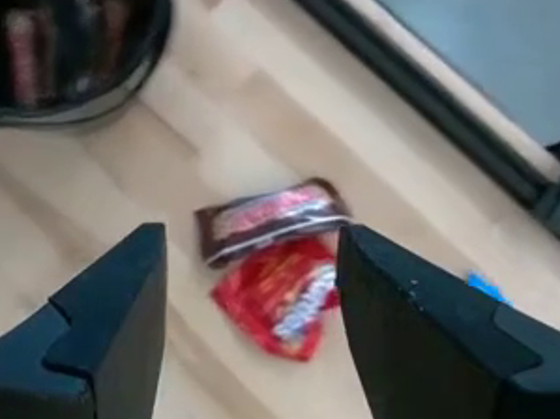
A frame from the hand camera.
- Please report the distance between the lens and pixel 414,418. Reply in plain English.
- About 8.2cm from the camera.
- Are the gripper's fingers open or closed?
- The gripper is open, with a clear gap between its two fingers.
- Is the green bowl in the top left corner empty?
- The bowl in the top left is black rather than green, and it isn't empty.
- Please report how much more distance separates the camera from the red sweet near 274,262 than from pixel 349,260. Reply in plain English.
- Roughly 30.2cm farther from the camera.
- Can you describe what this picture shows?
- A robot gripper with two dark fingers is over a light wooden surface where a brown-wrapped candy and a red-wrapped candy lie next to each other, with part of a black bowl at the top left.
